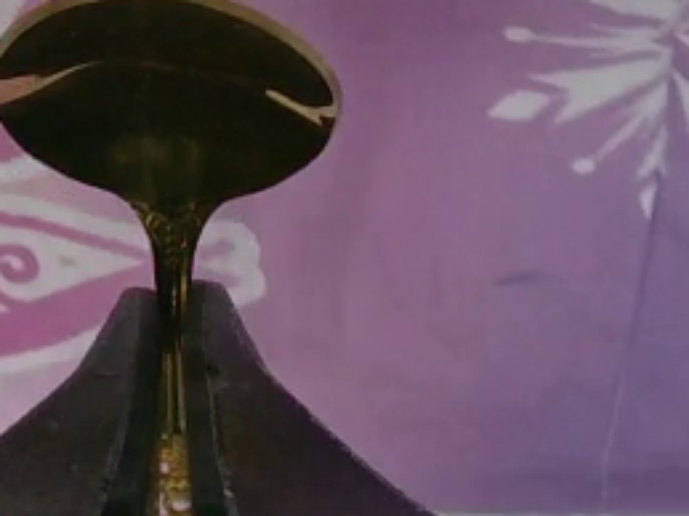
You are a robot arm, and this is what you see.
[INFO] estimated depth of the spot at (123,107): 117 millimeters
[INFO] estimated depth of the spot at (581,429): 259 millimeters
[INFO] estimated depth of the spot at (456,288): 224 millimeters
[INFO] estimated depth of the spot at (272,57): 117 millimeters
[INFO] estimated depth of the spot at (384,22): 176 millimeters
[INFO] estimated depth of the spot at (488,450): 264 millimeters
